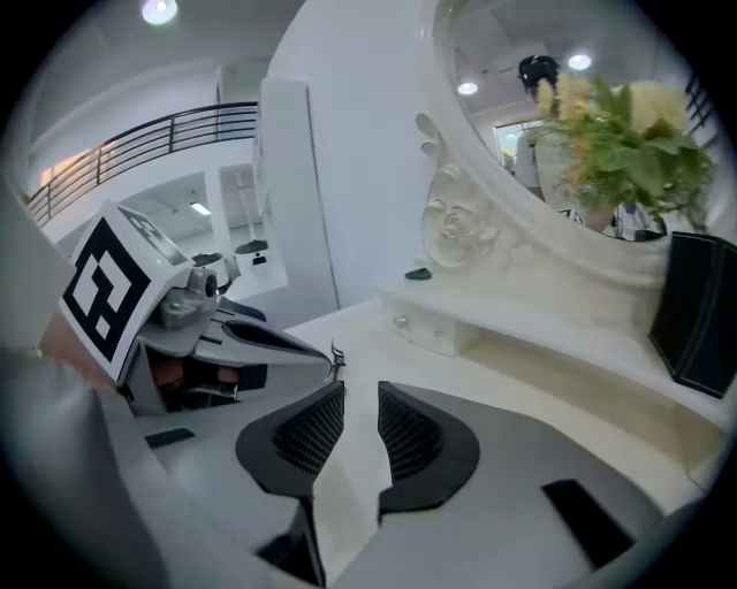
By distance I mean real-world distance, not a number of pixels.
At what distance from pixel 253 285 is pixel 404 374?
1.039m

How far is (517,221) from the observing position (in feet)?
0.610

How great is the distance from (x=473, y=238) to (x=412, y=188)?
21.8 centimetres

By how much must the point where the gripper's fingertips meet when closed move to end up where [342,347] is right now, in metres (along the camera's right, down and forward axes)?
(-0.034, 0.042, 0.202)

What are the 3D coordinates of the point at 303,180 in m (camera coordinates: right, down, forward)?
(-0.307, -0.582, 0.747)

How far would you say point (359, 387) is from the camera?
0.219 meters

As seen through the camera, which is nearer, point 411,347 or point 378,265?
point 411,347

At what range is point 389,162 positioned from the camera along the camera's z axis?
0.403 meters

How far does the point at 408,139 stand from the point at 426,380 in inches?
19.87

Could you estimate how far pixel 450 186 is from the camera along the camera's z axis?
0.259 metres

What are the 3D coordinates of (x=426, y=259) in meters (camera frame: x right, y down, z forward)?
(0.132, -0.079, 0.355)

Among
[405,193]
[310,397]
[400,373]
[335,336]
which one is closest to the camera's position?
[310,397]

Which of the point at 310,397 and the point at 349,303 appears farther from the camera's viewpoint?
the point at 349,303

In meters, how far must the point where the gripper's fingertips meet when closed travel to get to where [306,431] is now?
0.044

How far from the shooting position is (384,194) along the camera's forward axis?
1.526 feet

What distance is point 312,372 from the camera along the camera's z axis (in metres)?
0.124

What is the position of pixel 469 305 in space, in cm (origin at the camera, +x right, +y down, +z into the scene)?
(13.7, 1.2, 20.9)

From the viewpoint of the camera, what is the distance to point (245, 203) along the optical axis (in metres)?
2.786

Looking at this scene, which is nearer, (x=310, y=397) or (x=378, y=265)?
(x=310, y=397)

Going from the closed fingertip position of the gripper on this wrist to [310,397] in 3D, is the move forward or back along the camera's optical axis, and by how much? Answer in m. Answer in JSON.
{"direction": "back", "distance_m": 0.022}

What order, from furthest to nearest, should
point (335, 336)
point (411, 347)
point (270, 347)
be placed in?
point (335, 336) → point (411, 347) → point (270, 347)

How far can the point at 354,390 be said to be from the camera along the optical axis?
0.706 ft

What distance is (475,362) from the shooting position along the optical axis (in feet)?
0.727

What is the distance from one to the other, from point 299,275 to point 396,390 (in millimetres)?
859

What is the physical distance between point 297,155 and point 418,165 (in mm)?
704

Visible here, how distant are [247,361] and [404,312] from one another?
24.3 cm

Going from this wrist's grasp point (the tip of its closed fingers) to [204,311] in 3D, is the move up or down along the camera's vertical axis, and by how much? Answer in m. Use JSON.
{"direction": "up", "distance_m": 0.042}
